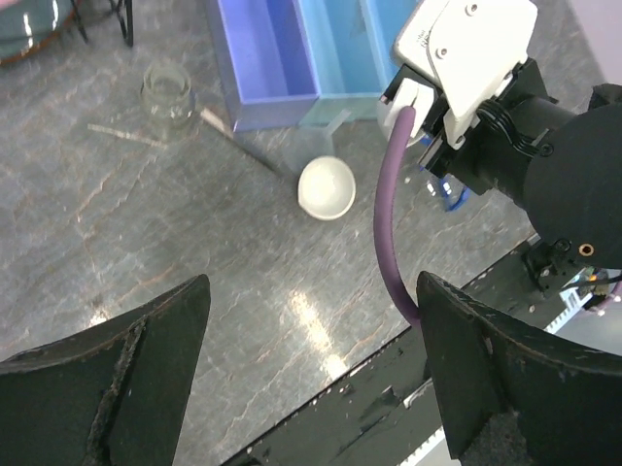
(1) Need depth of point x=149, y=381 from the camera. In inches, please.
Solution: Approx. 3.8 in.
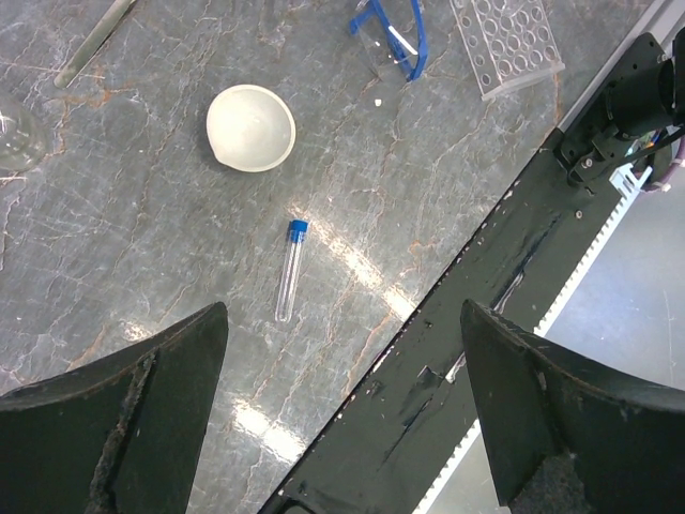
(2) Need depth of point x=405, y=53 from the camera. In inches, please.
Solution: Approx. 14.8 in.
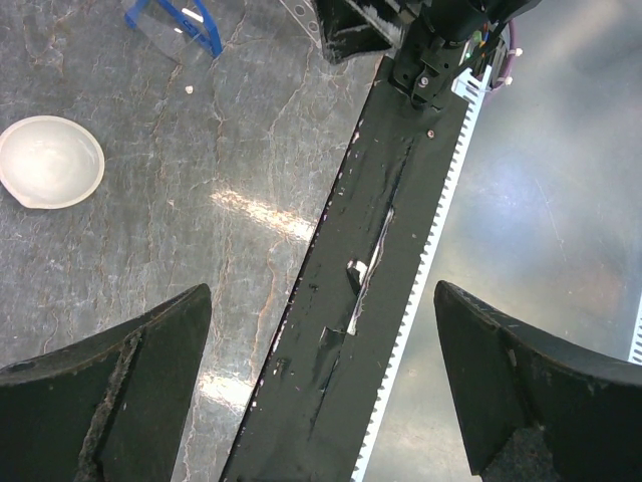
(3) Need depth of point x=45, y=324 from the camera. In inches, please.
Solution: Approx. 11.2 in.
